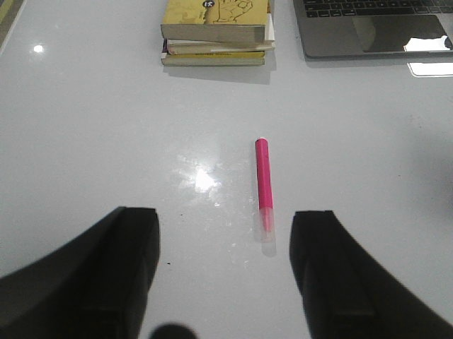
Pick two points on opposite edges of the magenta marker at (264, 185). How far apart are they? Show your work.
Physical span ≈ 12.4 cm
Edge pixels: (261, 137), (268, 241)
Span in pixels = √((268 - 261)² + (241 - 137)²) = 104 px
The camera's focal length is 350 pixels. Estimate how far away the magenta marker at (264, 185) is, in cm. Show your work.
Depth = focal length × physical span / span in pixels = 350 × 12.4 / 104 = 41.7 cm
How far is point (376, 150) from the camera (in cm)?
43.2
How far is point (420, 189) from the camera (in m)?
0.401
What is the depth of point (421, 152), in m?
0.429
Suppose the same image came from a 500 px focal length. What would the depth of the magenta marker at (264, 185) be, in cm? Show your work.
Depth = focal length × physical span / span in pixels = 500 × 12.4 / 104 = 59.6 cm
